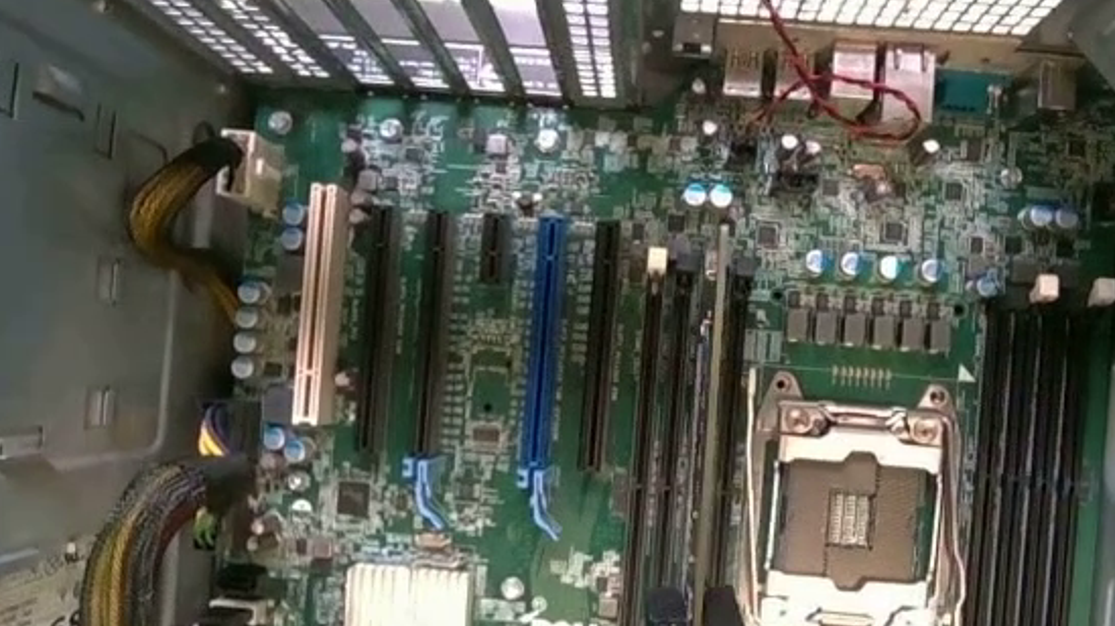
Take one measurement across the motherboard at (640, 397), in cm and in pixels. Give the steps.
True span ≈ 31.1 cm
Endpoints: (246, 411), (1103, 382)
Span in pixels = √((1103 − 246)² + (411 − 382)²) = 857 px
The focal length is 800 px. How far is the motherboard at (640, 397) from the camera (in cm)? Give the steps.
Depth = focal length × true span ÷ span in pixels = 800 × 31.1 ÷ 857 = 29.0 cm
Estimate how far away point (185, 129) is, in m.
0.268
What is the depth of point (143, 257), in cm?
24.9
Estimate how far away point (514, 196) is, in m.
0.294
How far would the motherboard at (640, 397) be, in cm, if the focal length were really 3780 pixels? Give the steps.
Depth = focal length × true span ÷ span in pixels = 3780 × 31.1 ÷ 857 = 137.2 cm
